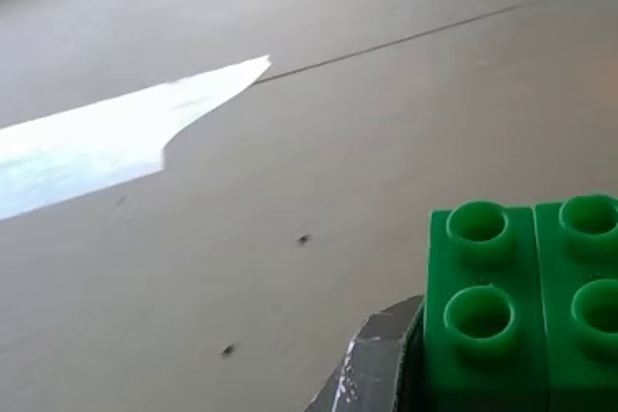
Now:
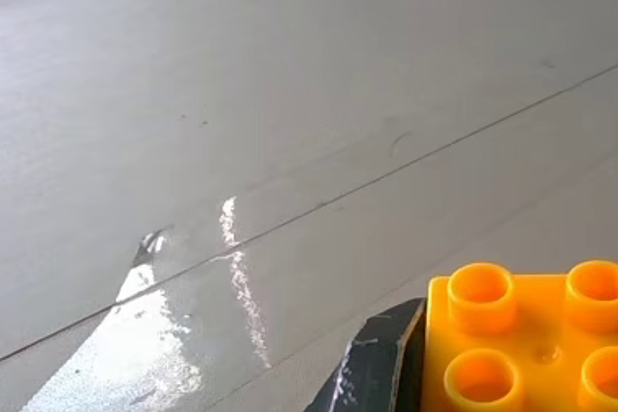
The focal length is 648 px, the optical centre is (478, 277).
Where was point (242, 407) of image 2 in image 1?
[584, 53]
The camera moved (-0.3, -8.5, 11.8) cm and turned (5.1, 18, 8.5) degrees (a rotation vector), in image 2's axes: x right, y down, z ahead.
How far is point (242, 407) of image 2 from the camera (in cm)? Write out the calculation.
Same point in image 1: (584, 53)
Lens distortion: small
Corrected for the turn = (584, 53) rotated by (-5.1, -18, -8.5) degrees = (350, 117)
Disparity in y = 117 − 407 = -290 px
Pixels from centre = 117 − 277 = -160 px
Depth = (focal length × move down − pixels from centre × move ahead) / disparity = (648 × (-8.5) − (-160) × 11.8) / (-290) = (-5508 − (-1888)) / (-290) = -3620 / (-290) = 12.5 cm
